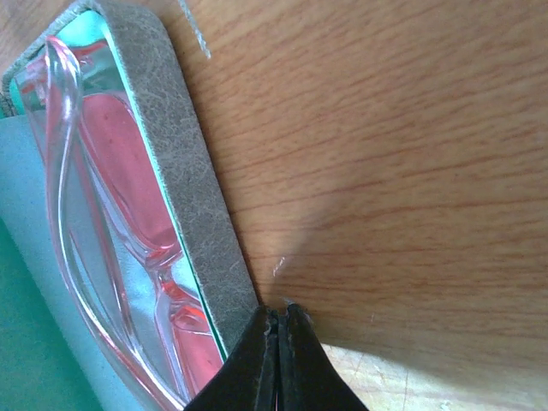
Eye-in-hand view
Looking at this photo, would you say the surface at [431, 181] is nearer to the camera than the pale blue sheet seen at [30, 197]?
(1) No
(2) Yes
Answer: (2) Yes
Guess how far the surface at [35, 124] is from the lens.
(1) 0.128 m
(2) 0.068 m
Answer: (1) 0.128 m
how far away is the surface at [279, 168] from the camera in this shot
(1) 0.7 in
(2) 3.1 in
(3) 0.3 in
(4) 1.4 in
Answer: (2) 3.1 in
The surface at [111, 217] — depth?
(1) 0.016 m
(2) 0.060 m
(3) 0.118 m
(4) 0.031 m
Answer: (3) 0.118 m
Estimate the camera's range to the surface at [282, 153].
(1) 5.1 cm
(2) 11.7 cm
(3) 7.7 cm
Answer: (3) 7.7 cm
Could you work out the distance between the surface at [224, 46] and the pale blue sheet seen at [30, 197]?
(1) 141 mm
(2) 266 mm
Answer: (1) 141 mm
